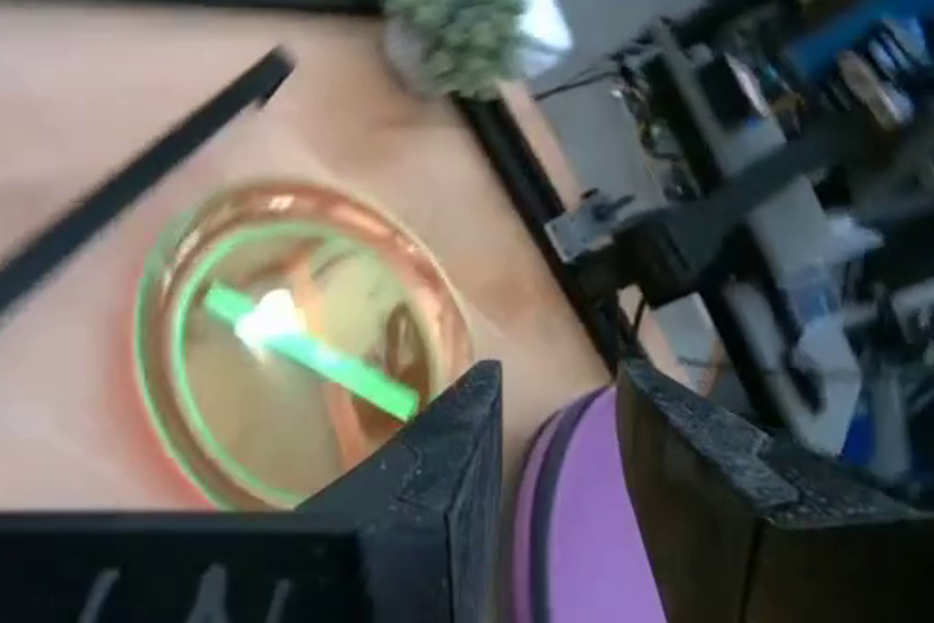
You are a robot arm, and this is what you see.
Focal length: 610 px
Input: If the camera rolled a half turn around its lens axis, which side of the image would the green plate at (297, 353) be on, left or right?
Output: right
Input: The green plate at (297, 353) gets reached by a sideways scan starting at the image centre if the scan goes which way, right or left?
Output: left
